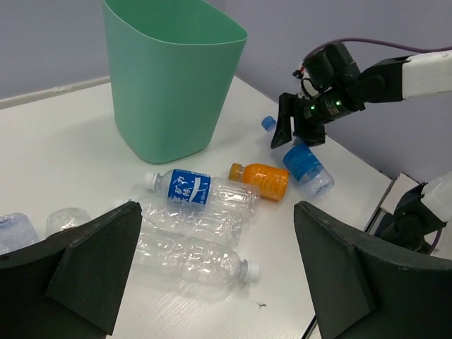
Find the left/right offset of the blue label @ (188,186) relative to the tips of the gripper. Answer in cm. left by 6.0
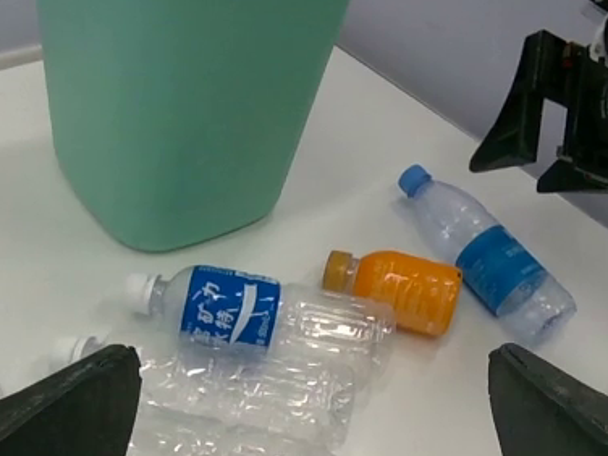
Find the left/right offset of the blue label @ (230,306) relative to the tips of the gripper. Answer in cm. left by 7.2
